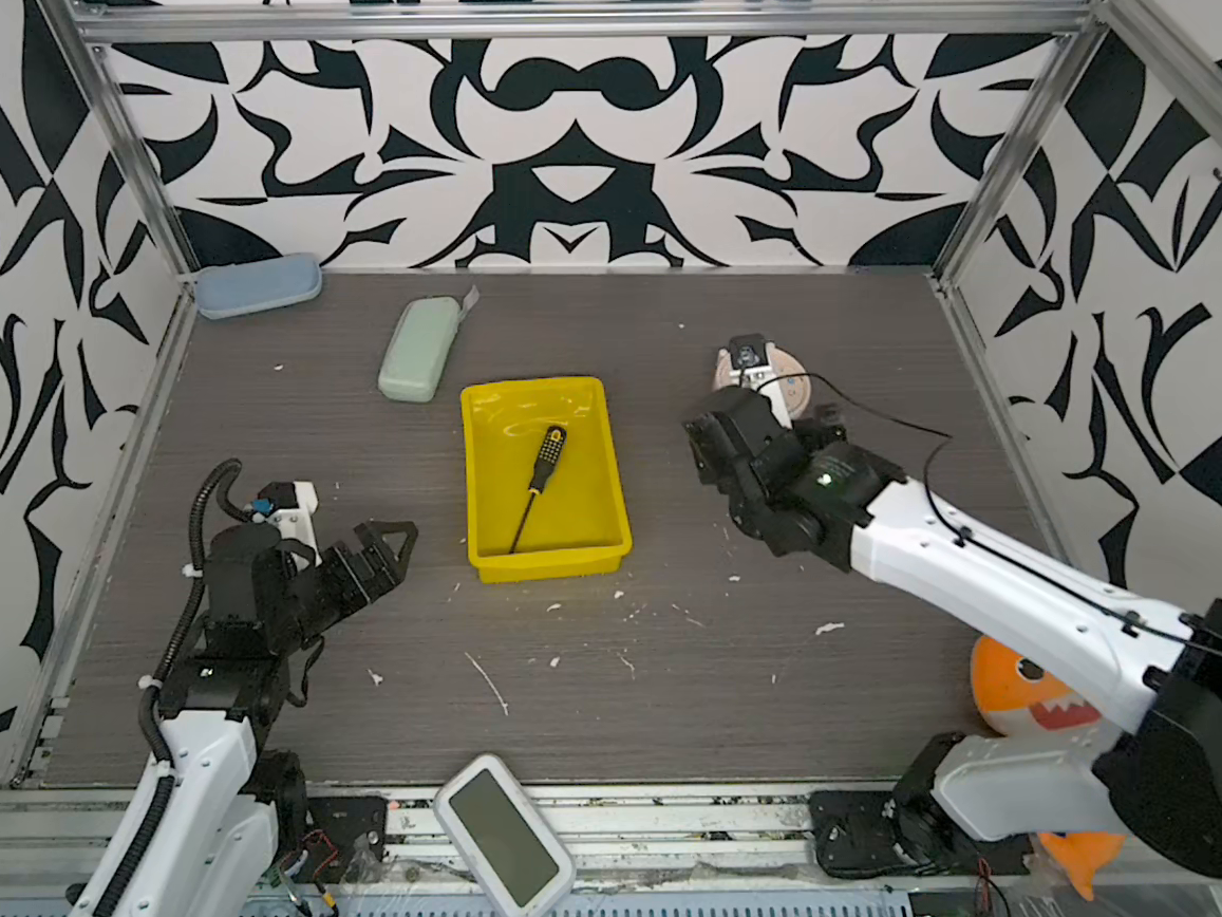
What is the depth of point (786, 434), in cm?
62.5
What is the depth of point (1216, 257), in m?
0.808
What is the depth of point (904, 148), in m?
1.120
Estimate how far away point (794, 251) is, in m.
1.256
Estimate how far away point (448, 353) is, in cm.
110.8
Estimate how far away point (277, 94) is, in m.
1.041
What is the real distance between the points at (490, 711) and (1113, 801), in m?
0.546
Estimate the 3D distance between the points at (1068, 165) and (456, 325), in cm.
84.0
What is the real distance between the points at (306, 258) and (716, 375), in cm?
64.2
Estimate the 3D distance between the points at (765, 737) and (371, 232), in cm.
86.1
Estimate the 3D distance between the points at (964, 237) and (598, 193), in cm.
55.6
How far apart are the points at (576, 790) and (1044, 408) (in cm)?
77.0
